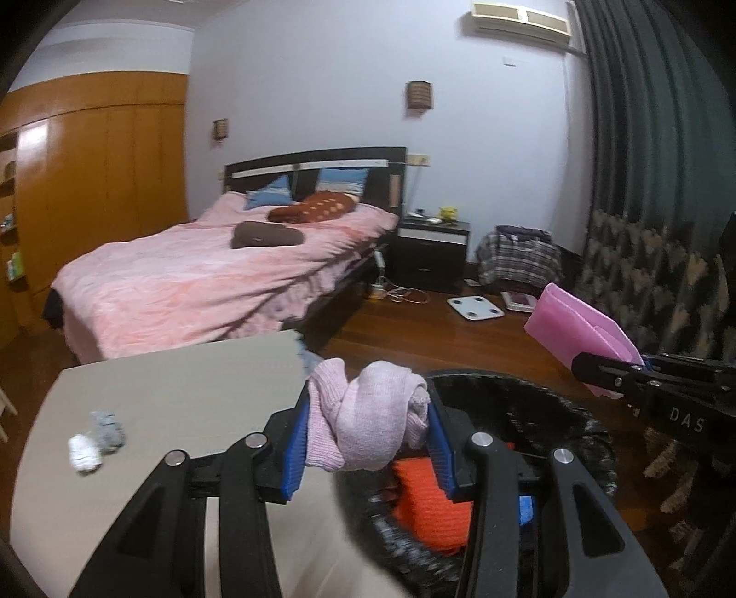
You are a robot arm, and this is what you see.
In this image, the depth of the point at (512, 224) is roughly 1.86m.
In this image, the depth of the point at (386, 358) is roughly 1.28m.
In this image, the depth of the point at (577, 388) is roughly 1.00m.
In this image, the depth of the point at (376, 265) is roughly 1.75m.
